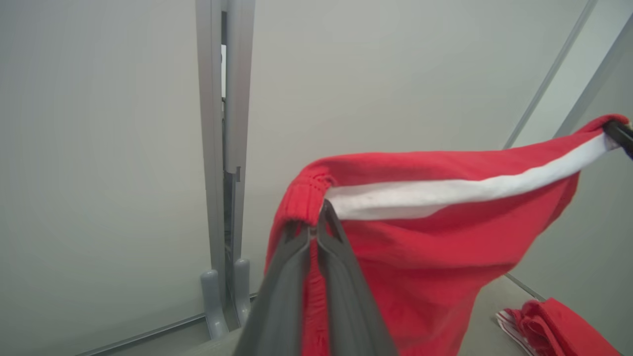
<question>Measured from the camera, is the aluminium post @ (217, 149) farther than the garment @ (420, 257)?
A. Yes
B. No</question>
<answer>A</answer>
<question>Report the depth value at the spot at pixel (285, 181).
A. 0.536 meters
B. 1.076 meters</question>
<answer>A</answer>
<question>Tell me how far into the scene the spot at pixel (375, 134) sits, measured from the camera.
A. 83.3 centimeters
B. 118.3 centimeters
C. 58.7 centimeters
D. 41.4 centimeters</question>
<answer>C</answer>
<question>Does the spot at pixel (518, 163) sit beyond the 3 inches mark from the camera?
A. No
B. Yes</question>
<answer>B</answer>
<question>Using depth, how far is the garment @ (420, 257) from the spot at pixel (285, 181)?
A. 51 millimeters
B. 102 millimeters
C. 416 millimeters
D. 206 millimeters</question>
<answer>C</answer>
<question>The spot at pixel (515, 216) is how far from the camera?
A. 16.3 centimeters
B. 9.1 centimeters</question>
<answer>A</answer>
